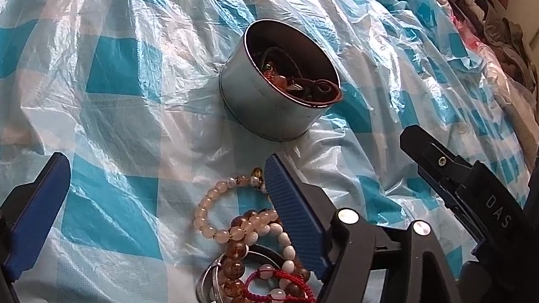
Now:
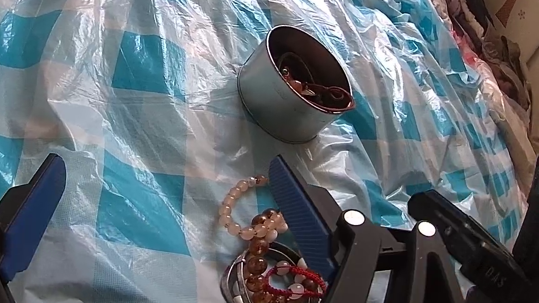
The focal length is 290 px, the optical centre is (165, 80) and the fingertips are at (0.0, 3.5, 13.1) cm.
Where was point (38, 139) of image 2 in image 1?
[13, 145]
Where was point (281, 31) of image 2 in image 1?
[261, 25]
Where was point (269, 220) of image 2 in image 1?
[247, 222]
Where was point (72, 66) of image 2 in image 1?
[46, 73]
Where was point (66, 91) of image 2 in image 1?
[40, 98]
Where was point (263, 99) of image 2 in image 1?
[243, 96]
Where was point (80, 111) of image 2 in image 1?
[53, 116]
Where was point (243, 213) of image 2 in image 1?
[222, 215]
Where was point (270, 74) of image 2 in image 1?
[248, 71]
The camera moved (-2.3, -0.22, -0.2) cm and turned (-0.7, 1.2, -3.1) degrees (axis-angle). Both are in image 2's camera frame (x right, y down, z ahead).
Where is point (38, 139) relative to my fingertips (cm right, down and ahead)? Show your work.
In image 1: (13, 145)
Lens distortion: too large to triangulate
Depth by eye ≈ 15.5 cm
Right of the camera ≈ -7.4 cm
Down from the camera ≈ 3.4 cm
Offset = (right, down, depth) − fingertips = (-7.4, 3.4, 15.5) − (0.0, 3.5, 13.1) = (-7.4, -0.1, 2.4) cm
Between the fingers? no
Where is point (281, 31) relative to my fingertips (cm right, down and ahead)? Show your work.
In image 1: (261, 25)
Lens distortion: too large to triangulate
Depth by eye ≈ 25.1 cm
Right of the camera ≈ 10.8 cm
Down from the camera ≈ -4.5 cm
Offset = (right, down, depth) − fingertips = (10.8, -4.5, 25.1) − (0.0, 3.5, 13.1) = (10.8, -8.0, 12.0) cm
Between the fingers? no
